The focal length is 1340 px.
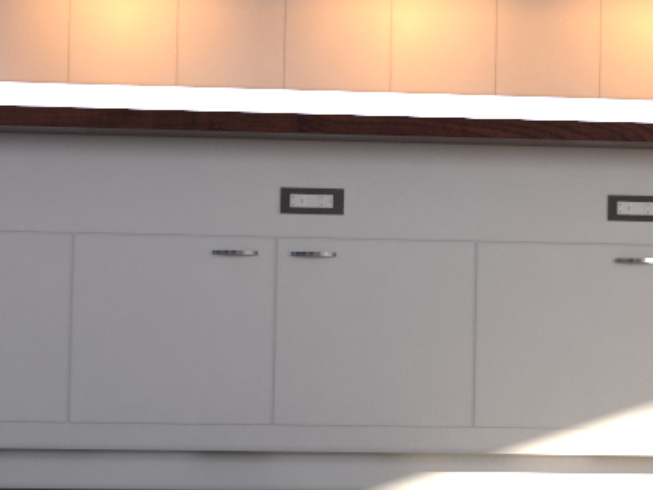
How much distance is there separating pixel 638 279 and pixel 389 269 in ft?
2.14

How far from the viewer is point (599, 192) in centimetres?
346

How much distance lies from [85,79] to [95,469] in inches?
121

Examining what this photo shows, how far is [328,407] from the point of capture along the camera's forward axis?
3437mm

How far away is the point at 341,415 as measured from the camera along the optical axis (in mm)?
3435

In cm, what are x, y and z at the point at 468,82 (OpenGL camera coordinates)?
(65, 75, -617)

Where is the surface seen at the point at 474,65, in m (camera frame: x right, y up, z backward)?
(0.68, 0.83, -6.17)

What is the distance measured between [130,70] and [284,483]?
10.4ft

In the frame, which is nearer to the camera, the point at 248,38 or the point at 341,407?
the point at 341,407

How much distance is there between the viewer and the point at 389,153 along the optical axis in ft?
11.4

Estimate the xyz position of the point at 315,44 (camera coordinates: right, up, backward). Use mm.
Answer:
(-45, 917, -6202)

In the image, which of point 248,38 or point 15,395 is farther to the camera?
point 248,38

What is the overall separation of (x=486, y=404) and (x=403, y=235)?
0.49 m

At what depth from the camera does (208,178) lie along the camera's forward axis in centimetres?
349

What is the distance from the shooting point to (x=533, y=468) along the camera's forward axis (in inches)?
137

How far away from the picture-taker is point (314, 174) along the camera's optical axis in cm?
348

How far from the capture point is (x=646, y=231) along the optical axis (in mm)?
3445

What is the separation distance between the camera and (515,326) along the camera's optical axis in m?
3.44

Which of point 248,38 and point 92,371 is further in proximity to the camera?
point 248,38

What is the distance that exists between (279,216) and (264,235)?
0.21 feet

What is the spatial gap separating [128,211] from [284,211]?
396 millimetres
